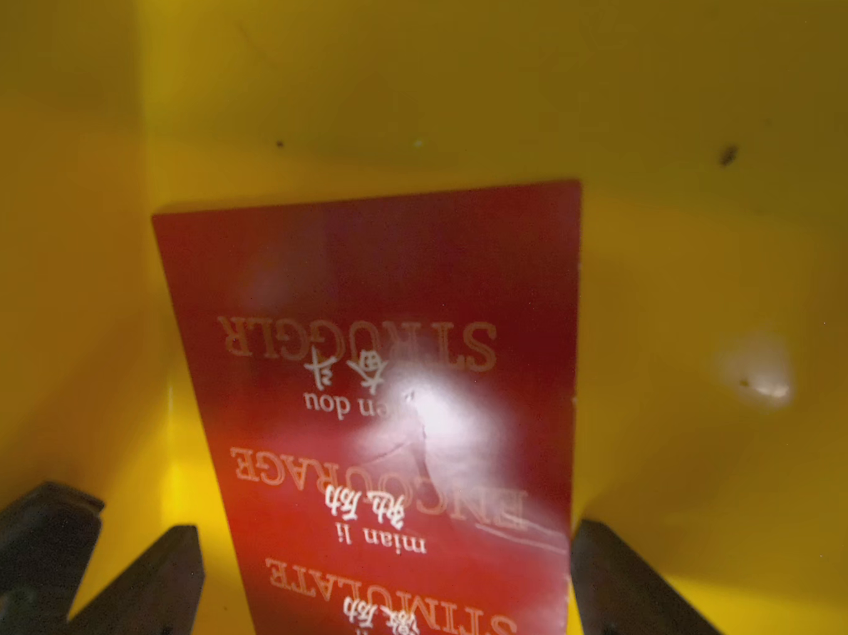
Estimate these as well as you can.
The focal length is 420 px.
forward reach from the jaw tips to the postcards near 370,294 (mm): 12
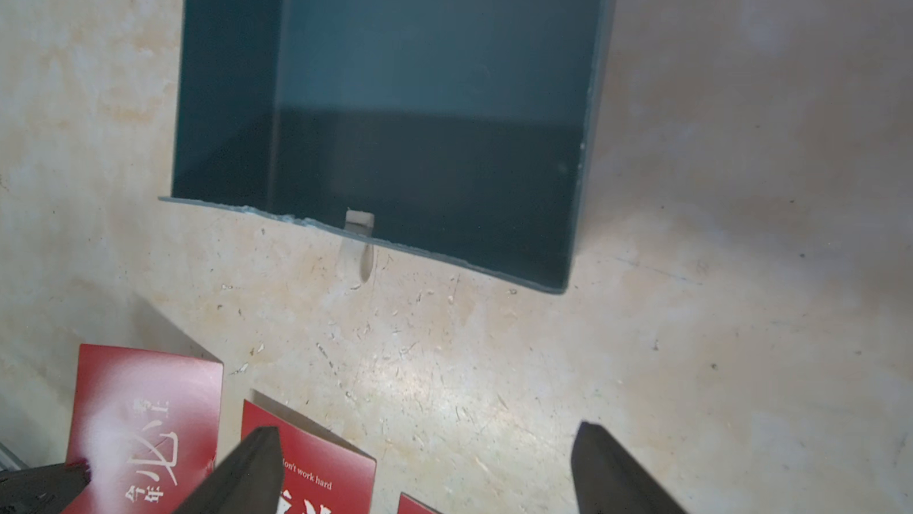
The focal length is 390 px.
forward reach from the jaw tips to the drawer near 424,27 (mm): 142
